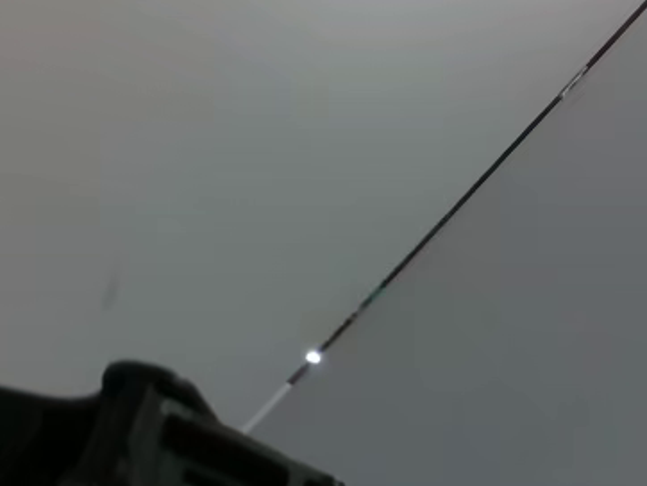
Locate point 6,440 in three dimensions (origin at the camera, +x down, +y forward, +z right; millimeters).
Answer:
(40, 220, -64)

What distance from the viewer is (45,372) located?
2.542ft

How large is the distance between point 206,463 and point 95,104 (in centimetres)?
60.5

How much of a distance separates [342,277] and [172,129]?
0.18 meters

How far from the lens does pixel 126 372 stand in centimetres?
21.3

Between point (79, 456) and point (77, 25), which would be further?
point (77, 25)

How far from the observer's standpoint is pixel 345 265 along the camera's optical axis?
2.864 ft

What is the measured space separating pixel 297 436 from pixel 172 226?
18.3cm

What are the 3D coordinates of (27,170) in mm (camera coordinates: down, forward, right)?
(-50, 760, -205)

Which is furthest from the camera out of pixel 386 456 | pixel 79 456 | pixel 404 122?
pixel 404 122

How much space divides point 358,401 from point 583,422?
0.18 metres

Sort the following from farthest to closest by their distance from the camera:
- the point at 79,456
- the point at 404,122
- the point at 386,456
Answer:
the point at 404,122
the point at 386,456
the point at 79,456

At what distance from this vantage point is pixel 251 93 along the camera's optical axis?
2.729 feet

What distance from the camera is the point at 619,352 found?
0.67 metres

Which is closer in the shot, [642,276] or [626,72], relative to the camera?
[642,276]

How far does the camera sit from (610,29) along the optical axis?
3.277 feet

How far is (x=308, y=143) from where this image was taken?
0.85m

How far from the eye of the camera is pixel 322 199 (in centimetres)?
86.1

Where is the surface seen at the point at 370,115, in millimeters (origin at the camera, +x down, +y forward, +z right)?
(-103, 876, 38)

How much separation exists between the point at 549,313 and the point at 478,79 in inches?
10.55

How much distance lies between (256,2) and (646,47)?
1.102 feet

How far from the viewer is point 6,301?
759 mm

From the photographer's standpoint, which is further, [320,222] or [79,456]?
[320,222]
